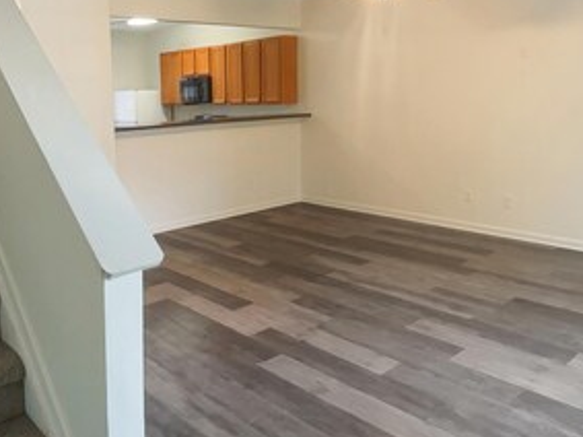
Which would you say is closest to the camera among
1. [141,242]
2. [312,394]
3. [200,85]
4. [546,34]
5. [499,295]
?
[141,242]

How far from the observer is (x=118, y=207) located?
1345mm

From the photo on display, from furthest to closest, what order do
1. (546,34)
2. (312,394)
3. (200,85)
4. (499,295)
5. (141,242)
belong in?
1. (200,85)
2. (546,34)
3. (499,295)
4. (312,394)
5. (141,242)

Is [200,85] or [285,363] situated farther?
[200,85]

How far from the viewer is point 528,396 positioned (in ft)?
8.47

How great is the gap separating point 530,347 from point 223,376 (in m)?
1.59

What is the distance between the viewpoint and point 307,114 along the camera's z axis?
6.29 m

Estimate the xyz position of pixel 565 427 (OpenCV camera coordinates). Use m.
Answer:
(1.05, 0.80, 2.38)

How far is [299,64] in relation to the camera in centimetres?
625

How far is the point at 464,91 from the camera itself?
5.04 meters

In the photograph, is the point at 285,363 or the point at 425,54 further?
the point at 425,54

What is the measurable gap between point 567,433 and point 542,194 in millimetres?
2859

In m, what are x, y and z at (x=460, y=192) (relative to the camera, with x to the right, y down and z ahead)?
(1.54, -0.28, 5.28)

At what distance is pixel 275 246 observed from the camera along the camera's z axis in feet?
15.8

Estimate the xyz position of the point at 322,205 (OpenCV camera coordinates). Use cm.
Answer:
(32, -19, 640)

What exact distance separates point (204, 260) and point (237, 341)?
1.50 metres

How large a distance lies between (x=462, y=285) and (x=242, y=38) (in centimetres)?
436

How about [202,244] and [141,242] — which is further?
[202,244]

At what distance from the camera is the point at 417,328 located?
3208 millimetres

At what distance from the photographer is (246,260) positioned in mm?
4402

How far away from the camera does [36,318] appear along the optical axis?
1.62m

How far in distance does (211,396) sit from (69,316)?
119 centimetres

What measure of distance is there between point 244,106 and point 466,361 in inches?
187
